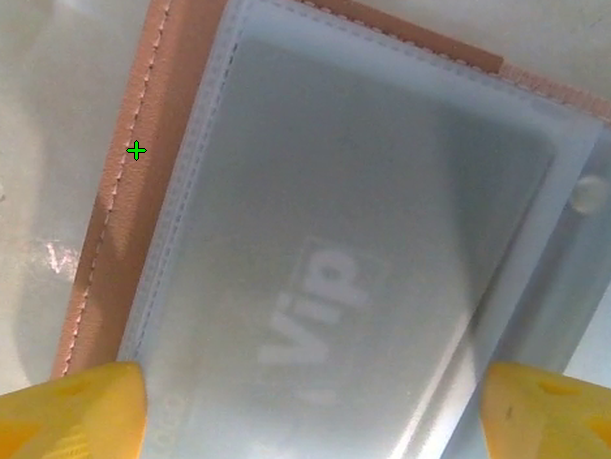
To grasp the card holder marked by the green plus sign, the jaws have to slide left.
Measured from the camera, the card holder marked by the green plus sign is 9.3cm away.
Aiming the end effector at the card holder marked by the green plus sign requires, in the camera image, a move up.
